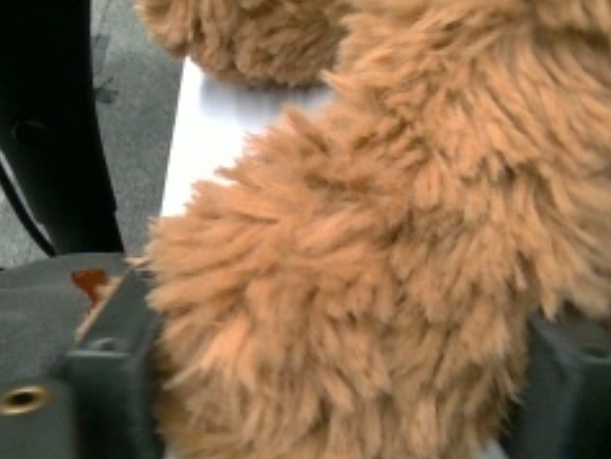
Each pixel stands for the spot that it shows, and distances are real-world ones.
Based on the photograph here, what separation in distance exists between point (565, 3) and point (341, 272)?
1.76 inches

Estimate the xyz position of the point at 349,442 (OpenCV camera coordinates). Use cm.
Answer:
(0.6, 2.8, 7.3)

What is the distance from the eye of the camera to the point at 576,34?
7.7 cm

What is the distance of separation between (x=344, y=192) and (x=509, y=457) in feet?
0.16

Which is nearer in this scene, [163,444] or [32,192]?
[163,444]

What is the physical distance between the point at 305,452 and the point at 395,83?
0.167 ft

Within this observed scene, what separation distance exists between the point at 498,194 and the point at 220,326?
4.0cm

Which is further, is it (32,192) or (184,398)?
(32,192)

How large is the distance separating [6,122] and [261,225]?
1.022ft

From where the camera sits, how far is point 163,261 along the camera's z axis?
78 millimetres

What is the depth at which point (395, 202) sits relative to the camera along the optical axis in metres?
0.07

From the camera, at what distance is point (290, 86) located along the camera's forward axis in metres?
0.18

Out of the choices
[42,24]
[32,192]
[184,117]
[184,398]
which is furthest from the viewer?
[32,192]

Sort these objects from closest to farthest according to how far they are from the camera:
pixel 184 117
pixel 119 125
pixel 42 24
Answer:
pixel 184 117
pixel 42 24
pixel 119 125

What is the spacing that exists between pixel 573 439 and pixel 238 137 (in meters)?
0.13

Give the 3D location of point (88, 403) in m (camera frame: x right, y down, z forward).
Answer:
(-0.027, 0.022, 0.068)

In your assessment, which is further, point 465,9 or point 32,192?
point 32,192

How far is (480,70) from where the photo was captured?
0.254 feet

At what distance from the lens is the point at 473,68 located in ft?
0.25

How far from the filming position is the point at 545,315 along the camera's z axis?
7.7cm

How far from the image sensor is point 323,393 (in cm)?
7.2

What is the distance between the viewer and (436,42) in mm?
79

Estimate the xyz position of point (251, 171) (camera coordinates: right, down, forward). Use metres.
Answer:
(-0.008, -0.008, 0.082)
